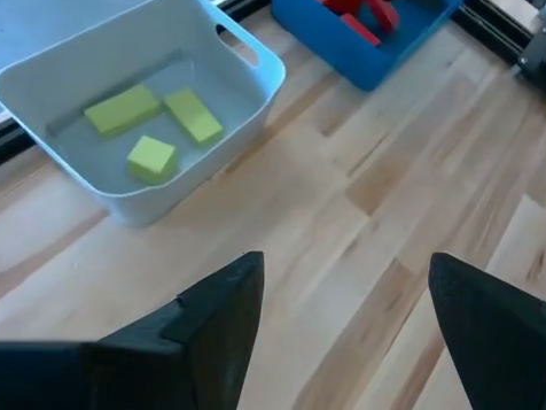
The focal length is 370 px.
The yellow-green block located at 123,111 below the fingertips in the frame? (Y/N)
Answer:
N
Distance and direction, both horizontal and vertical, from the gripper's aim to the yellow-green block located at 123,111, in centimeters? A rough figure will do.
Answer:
20 to the left, 2 up
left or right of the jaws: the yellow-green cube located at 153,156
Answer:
left
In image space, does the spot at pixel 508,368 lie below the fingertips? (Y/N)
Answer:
Y
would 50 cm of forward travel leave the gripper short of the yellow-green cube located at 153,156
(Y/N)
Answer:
N
